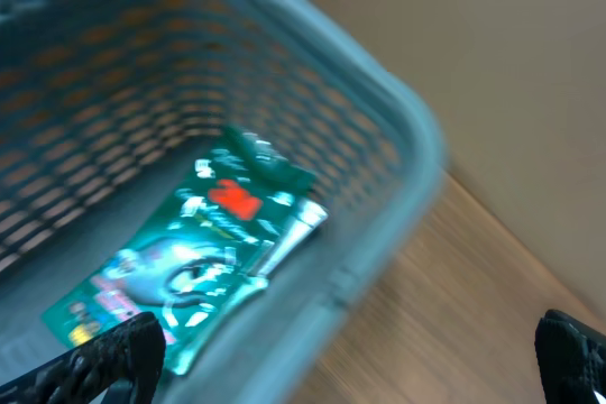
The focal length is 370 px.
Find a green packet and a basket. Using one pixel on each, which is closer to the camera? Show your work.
Green packet: at (195, 263), depth: about 39.4 cm
Basket: at (128, 74), depth: about 32.8 cm
Comparison: 32.8 < 39.4
Closer to the camera: basket
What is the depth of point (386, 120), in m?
0.308
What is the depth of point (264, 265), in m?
0.423
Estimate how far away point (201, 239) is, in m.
0.404
